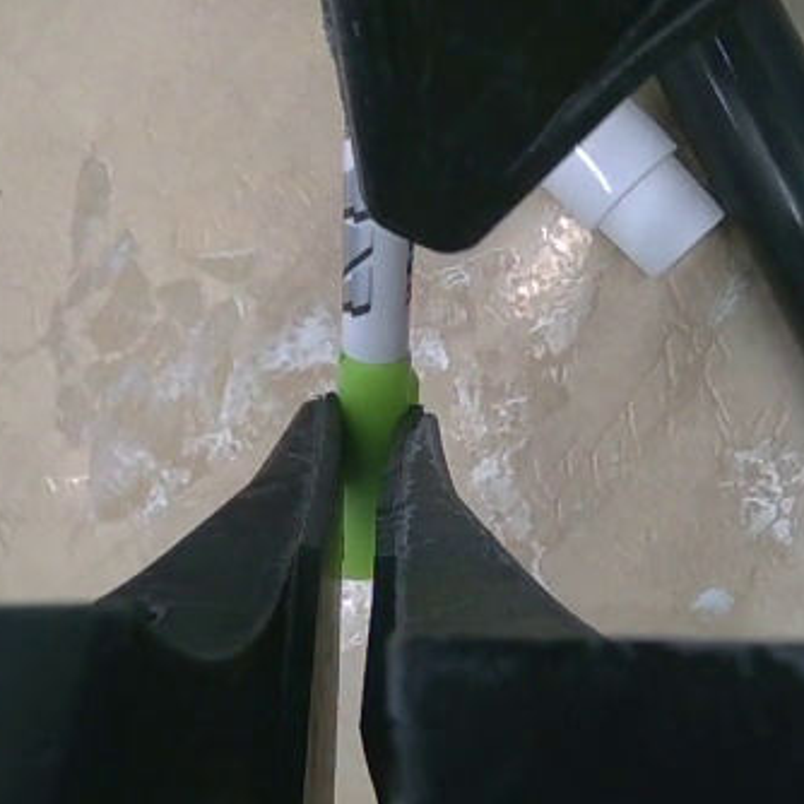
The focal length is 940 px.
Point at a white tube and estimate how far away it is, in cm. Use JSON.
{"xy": [624, 184], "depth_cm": 22.7}
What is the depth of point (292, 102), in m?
0.28
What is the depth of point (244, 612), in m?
0.07
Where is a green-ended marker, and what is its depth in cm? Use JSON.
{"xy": [376, 381], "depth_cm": 13.7}
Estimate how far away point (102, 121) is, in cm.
30.2
